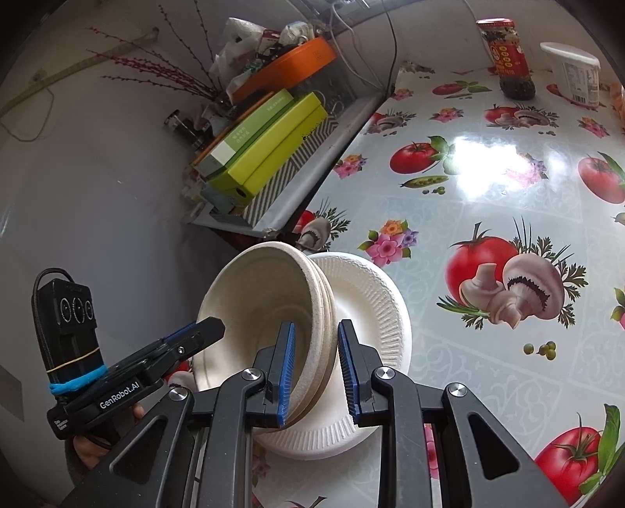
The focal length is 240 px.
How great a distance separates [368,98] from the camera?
0.512 meters

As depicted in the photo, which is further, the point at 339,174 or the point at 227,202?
the point at 227,202

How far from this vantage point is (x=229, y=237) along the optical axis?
1.020 metres

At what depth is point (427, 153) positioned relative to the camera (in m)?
0.255

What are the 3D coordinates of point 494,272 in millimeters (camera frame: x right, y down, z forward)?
(136, 5, 142)

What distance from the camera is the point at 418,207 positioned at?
22.2 cm

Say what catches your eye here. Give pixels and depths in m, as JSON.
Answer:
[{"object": "white foam plates", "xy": [371, 312], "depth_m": 0.177}]

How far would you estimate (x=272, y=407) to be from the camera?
2.64 inches

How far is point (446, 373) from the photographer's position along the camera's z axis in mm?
129

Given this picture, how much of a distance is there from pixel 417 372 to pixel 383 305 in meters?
0.056

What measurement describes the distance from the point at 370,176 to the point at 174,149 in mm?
919

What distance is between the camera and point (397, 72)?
0.413 m

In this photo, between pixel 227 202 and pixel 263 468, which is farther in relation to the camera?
pixel 227 202

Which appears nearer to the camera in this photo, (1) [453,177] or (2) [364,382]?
(2) [364,382]

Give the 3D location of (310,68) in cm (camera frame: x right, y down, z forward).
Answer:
(-0.3, -44.7, 41.0)

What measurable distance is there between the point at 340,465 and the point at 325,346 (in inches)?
4.36

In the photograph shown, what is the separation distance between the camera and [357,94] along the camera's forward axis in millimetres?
545

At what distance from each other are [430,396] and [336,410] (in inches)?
3.80
